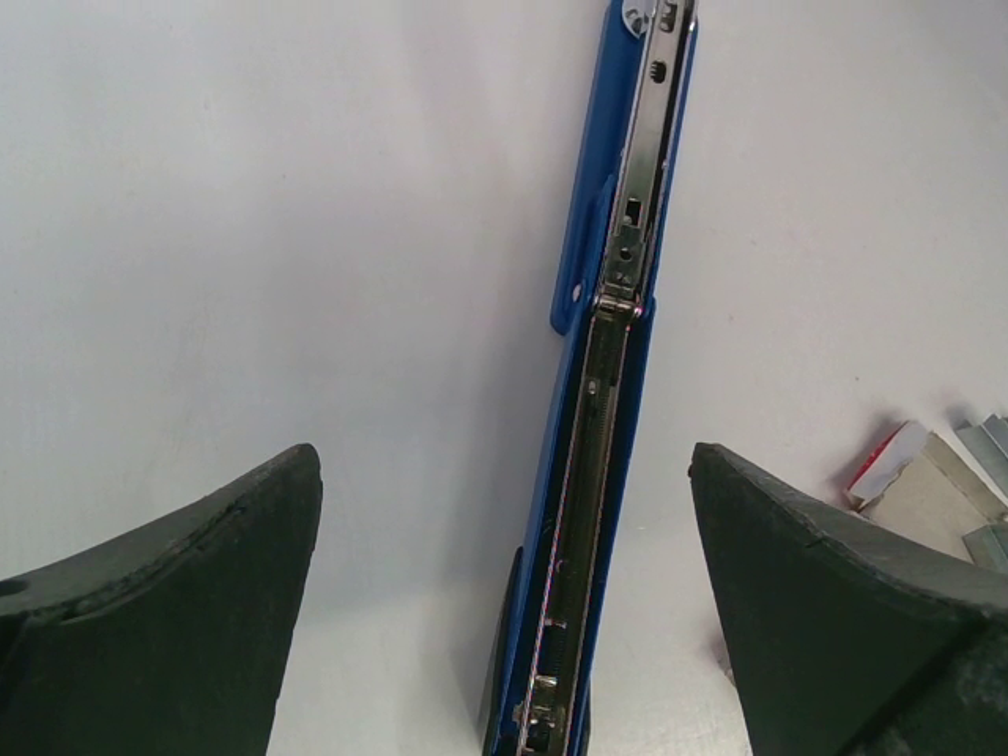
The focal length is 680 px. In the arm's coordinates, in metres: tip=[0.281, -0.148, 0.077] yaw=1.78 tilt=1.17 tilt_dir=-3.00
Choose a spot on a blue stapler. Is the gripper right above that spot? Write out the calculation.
Blue stapler: pixel (633, 125)
Where the gripper would land: (473, 497)
Error right in the image: about 0.048 m
Error up in the image: about 0.121 m
Image right, in the arm's axes = (cos(yaw), sin(yaw)) = (cos(1.78), sin(1.78)) = (-0.208, 0.978)
Image up, in the arm's axes = (-sin(yaw), cos(yaw)) = (-0.978, -0.208)
Move = error right * image right + error up * image up = 0.048 * (-0.208, 0.978) + 0.121 * (-0.978, -0.208) = (-0.128, 0.022) m
Target = tip + move = (0.281, -0.148) + (-0.128, 0.022) = (0.153, -0.126) m
Distance to move = sqrt((-0.128)^2 + 0.022^2) = 0.130 m
Lined up (within 0.02 m)? 0.130 >= 0.02, so no
